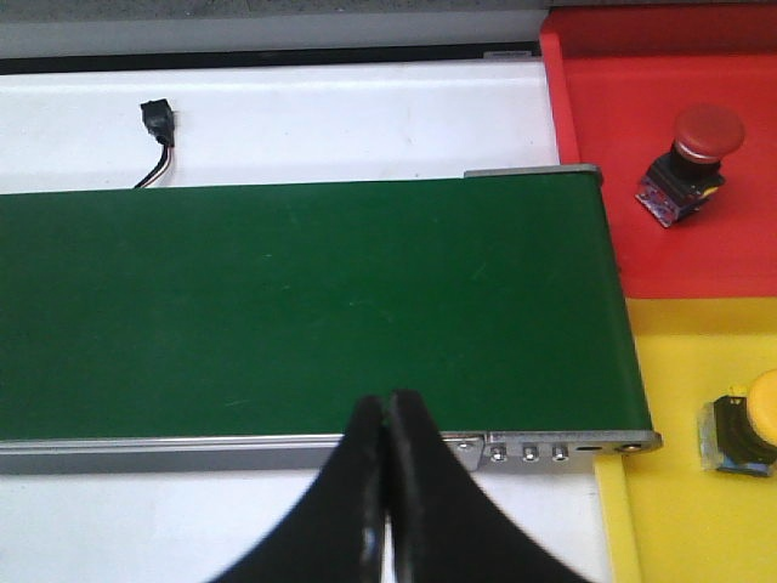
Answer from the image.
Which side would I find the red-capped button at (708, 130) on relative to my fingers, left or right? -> right
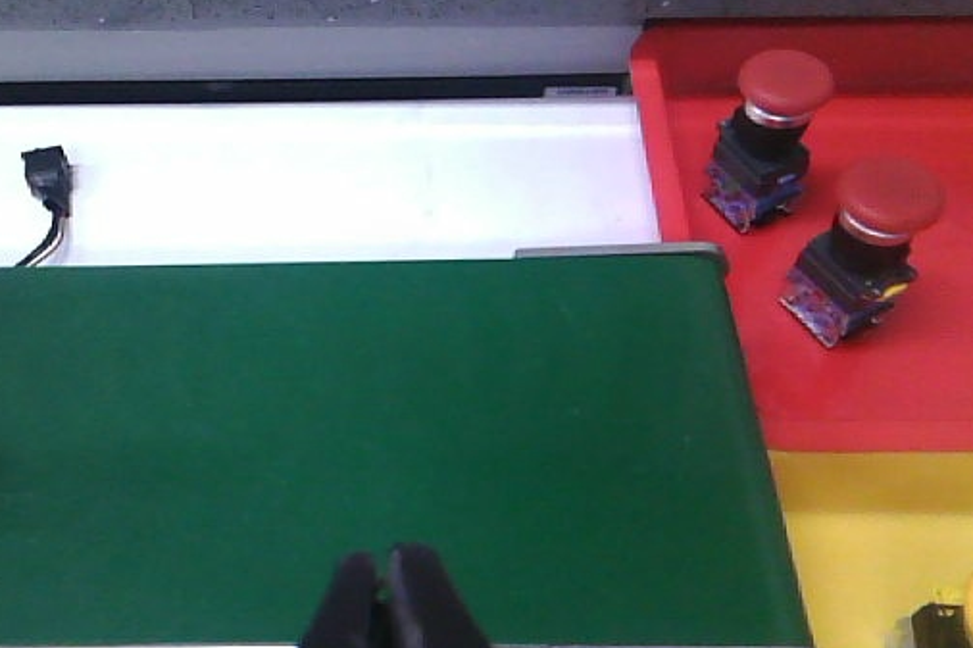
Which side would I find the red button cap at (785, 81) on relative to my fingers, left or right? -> right
